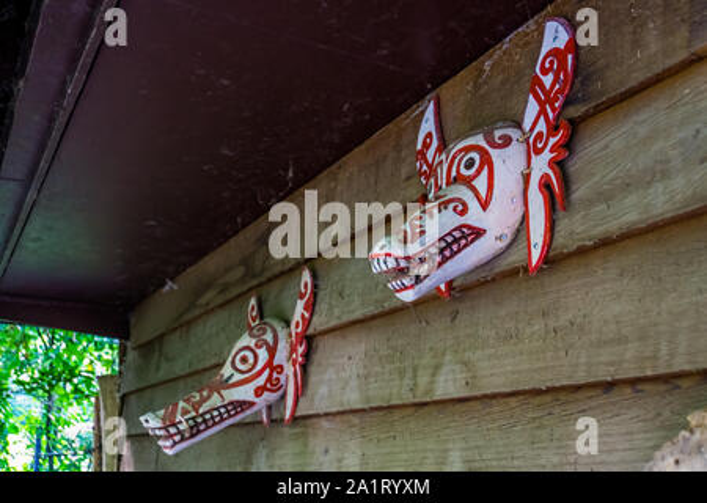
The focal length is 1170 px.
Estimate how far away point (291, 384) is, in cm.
200.7
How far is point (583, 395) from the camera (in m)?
1.321
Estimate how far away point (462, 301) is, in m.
1.543
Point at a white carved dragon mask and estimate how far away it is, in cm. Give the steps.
Position in the image: (486, 186)
Endpoints: (401, 299), (574, 38)
Size in pixels = sqrt((574 - 401)**2 + (299 - 38)**2) = 313 px
Real size ~ 38.4 cm
Distance = focal length * real size / size in pixels = 1170 * 38.4 / 313 = 143.5 cm
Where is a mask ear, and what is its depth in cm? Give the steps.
Position in the image: (545, 134)
Endpoints: (533, 272), (558, 18)
Size in pixels = sqrt((558 - 533)**2 + (272 - 18)**2) = 255 px
Real size ~ 30.6 cm
Distance = focal length * real size / size in pixels = 1170 * 30.6 / 255 = 140.4 cm
